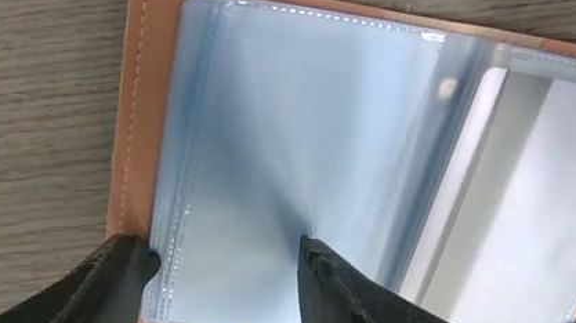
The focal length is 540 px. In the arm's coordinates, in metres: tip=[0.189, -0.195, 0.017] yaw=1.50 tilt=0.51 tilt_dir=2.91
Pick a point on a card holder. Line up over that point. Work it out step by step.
Card holder: at (286, 144)
Going straight down, the gripper lands at: (217, 245)
Offset right in the picture ≈ 0.018 m
Offset up in the picture ≈ 0.029 m
Picture right, in the arm's axes = (cos(yaw), sin(yaw)) = (cos(1.50), sin(1.50)) = (0.071, 0.997)
Picture up, in the arm's axes = (-sin(yaw), cos(yaw)) = (-0.997, 0.071)
Move = offset right × picture right + offset up × picture up = 0.018 × (0.071, 0.997) + 0.029 × (-0.997, 0.071) = (-0.028, 0.020) m
Target = tip + move = (0.189, -0.195) + (-0.028, 0.020) = (0.161, -0.175) m
Length of the move = √((-0.028)² + 0.020²) = 0.034 m
Lined up before the move (within 0.02 m)? 0.034 ≥ 0.02, so no
